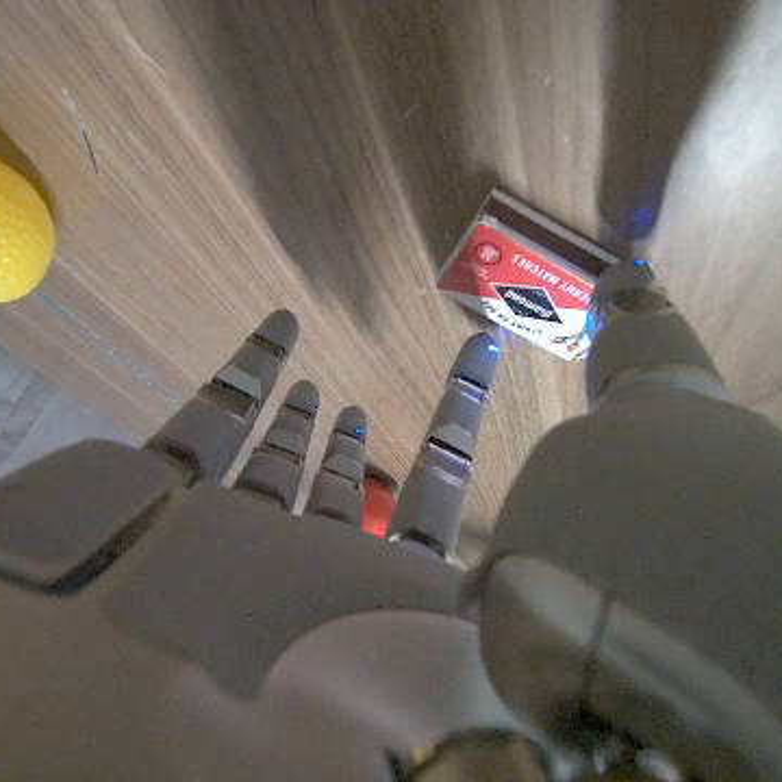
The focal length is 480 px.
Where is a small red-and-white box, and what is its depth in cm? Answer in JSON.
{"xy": [522, 270], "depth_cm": 14.4}
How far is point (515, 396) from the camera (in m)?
0.23
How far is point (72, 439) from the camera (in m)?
0.64
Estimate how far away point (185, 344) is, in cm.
33.3
